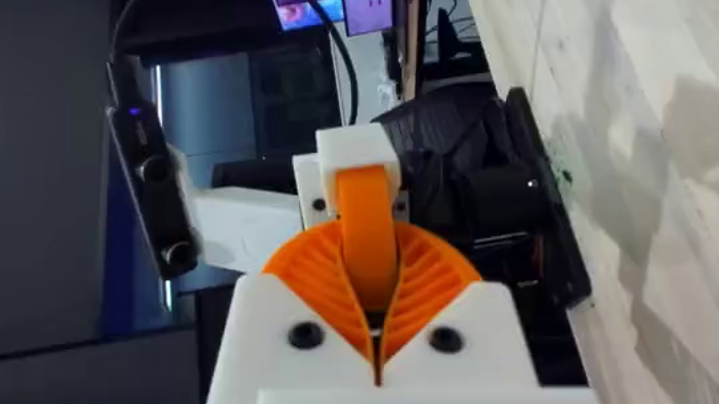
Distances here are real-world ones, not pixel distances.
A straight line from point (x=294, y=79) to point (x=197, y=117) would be 65.3 cm long.
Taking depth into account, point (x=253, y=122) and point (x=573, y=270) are 287.1 cm apart.
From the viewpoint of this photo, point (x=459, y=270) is 16.3 cm away.
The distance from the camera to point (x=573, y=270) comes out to 37.4 cm.
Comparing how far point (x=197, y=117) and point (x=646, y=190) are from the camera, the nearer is point (x=646, y=190).
